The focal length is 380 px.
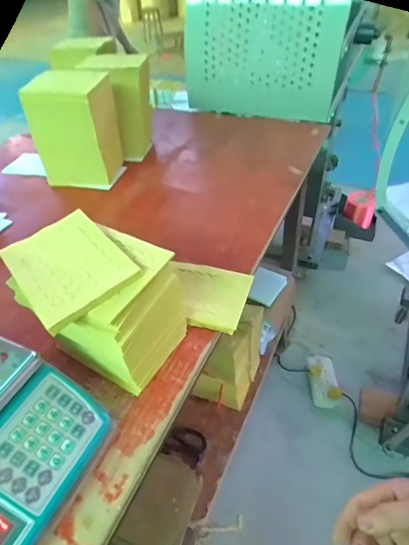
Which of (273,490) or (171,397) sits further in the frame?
(273,490)

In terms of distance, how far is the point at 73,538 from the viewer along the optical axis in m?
0.394

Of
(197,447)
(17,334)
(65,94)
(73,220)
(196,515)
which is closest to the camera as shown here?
(73,220)

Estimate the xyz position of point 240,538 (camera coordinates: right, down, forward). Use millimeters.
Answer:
(106, 789, 1116)

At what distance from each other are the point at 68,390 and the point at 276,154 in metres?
0.733

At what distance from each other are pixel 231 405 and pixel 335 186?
1.398 metres

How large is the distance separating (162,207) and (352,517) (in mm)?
664

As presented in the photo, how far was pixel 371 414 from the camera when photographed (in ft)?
3.889

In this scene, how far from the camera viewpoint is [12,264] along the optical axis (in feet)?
1.508

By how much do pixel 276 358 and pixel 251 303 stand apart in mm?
606

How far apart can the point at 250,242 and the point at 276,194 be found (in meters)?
0.164

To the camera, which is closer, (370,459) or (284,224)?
(284,224)

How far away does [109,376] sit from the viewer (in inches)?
20.53

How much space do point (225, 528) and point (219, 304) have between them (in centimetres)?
89.8

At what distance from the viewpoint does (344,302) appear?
1860 millimetres

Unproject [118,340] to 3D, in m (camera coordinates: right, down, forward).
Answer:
(-0.096, 0.076, 0.419)

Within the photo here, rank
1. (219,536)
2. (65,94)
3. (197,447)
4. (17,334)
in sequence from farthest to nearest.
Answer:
(219,536)
(197,447)
(65,94)
(17,334)

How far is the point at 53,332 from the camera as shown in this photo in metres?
0.394

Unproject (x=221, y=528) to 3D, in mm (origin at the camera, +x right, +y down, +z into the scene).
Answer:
(52, 768, 1126)

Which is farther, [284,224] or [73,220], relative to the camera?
[284,224]

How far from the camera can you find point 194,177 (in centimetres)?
87.7

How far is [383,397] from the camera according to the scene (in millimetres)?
1222

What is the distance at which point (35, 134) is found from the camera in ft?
2.706
